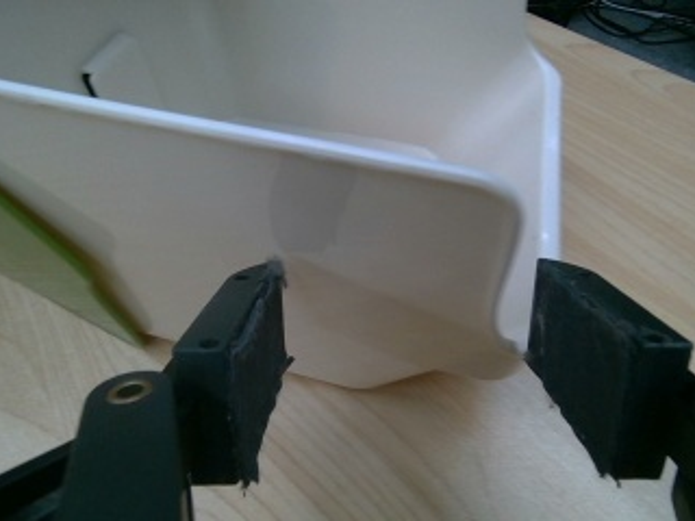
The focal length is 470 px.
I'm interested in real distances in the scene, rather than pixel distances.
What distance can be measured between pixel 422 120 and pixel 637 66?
0.152 m

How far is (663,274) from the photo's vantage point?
0.626 ft

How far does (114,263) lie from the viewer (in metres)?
0.144

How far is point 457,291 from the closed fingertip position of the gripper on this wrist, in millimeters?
23

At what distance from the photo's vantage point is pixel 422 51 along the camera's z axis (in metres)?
0.209

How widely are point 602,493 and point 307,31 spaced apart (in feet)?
0.737

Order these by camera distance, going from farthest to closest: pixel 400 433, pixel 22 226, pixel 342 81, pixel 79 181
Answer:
pixel 342 81 > pixel 400 433 > pixel 22 226 > pixel 79 181

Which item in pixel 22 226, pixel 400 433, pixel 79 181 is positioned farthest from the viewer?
pixel 400 433

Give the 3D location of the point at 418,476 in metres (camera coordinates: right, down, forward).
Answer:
(0.023, 0.071, 0.153)

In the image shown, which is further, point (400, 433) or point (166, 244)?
point (400, 433)

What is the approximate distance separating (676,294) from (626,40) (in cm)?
170.0

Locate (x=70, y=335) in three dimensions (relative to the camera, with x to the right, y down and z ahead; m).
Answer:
(-0.110, 0.030, 0.192)

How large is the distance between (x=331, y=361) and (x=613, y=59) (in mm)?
259

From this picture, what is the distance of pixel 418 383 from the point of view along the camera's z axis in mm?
171

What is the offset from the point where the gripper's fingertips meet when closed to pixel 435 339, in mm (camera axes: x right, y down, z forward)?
(8, 13, 5)

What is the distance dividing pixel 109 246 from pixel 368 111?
146mm

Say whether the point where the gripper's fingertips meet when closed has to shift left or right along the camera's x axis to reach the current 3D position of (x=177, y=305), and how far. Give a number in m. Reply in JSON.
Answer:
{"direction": "left", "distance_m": 0.068}

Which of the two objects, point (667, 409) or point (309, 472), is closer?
point (667, 409)

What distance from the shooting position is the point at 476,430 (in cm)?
16.0

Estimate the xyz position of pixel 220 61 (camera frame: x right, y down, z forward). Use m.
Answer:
(-0.065, -0.102, 0.245)

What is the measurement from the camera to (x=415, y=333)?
0.410ft

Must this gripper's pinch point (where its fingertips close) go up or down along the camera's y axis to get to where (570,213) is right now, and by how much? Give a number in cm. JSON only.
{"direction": "up", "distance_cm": 2.8}

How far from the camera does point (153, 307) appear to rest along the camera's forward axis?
0.164 meters

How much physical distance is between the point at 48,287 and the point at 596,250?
0.729 feet

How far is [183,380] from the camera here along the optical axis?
69 millimetres

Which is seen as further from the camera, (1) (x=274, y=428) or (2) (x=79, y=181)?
(1) (x=274, y=428)

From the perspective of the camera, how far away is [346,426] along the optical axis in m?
0.164
